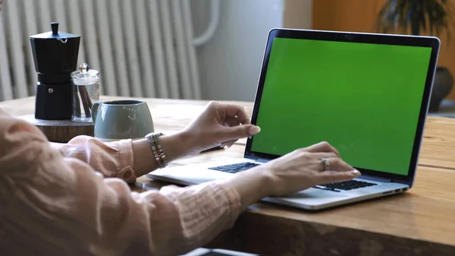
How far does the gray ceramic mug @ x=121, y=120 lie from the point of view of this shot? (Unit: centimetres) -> Approx. 182.3 cm.
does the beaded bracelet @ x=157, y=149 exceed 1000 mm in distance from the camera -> Yes.
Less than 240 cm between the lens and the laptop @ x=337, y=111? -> Yes.
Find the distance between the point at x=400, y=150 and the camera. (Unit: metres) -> Approx. 1.602 m.
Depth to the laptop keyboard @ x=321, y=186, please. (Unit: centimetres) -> Approx. 157.6 cm.
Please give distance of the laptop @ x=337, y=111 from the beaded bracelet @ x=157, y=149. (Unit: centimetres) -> Approx. 29.2 cm.
